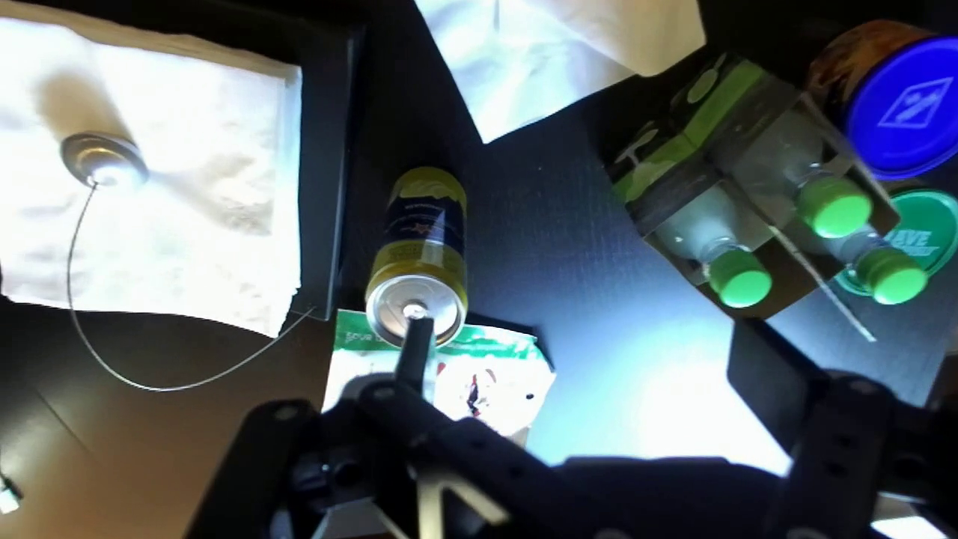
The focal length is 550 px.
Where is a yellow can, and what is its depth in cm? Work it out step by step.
Position in the image: (417, 281)
Endpoints: (376, 256), (463, 256)
Size in the image = 463 - 376 = 87 px
Real size ≈ 5.1 cm
Depth = focal length · real size / size in the image = 550 · 5.1 / 87 = 32.2 cm
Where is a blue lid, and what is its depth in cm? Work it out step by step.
Position in the image: (902, 109)
Endpoints: (901, 49), (901, 177)
Size in the image = 177 - 49 = 128 px
Real size ≈ 8.2 cm
Depth = focal length · real size / size in the image = 550 · 8.2 / 128 = 35.2 cm
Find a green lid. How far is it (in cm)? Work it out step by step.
Position in the image: (739, 279)
Endpoints: (720, 254), (756, 302)
Size in the image = √((756 - 720)² + (302 - 254)²) = 60 px
Real size ≈ 3.0 cm
Depth = focal length · real size / size in the image = 550 · 3.0 / 60 = 27.5 cm
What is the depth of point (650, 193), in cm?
34.1
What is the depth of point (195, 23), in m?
0.32
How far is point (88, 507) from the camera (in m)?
0.63
